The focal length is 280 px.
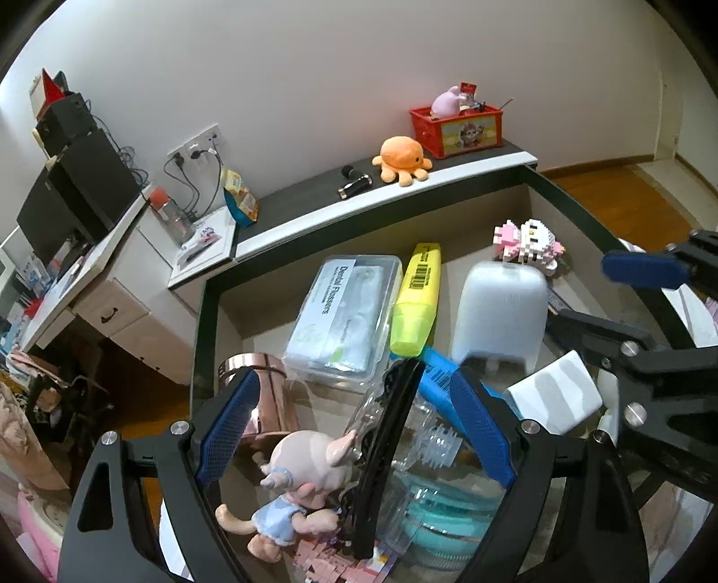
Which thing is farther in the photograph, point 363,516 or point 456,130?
point 456,130

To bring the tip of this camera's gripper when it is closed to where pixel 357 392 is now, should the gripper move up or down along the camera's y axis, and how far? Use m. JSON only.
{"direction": "down", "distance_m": 0.026}

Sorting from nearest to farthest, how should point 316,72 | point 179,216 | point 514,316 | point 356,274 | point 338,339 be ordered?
point 514,316, point 338,339, point 356,274, point 316,72, point 179,216

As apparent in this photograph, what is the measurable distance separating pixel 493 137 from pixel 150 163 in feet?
4.59

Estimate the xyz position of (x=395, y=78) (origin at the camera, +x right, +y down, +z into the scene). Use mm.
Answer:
(167, -843, 823)

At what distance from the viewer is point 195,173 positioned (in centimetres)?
91.6

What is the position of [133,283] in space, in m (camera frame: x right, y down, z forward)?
(-0.694, -0.036, 0.680)

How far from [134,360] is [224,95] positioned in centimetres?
156.9

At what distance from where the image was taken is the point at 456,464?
122mm

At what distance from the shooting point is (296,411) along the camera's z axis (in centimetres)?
16.6

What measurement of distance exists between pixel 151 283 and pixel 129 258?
12.3cm

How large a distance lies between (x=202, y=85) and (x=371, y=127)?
2.285 ft

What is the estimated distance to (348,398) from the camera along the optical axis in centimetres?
16.5

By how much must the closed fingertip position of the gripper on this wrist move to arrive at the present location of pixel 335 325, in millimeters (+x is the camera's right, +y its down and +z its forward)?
(-9, -17, 32)

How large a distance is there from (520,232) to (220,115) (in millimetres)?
1074

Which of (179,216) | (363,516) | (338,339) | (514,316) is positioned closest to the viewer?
(363,516)

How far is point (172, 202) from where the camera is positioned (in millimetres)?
902

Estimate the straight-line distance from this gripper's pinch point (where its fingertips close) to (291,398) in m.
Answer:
0.05

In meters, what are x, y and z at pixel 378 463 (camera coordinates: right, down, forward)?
(0.011, 0.068, 0.097)

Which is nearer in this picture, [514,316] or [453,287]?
[514,316]

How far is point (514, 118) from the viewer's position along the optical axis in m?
0.99

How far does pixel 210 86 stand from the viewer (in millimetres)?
690

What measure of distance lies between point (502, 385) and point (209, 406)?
5.94 inches

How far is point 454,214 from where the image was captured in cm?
19.8

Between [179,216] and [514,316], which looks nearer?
[514,316]

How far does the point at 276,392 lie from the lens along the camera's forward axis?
0.14m

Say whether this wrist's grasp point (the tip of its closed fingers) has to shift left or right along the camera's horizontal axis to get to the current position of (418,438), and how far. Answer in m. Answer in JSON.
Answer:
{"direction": "right", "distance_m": 0.032}
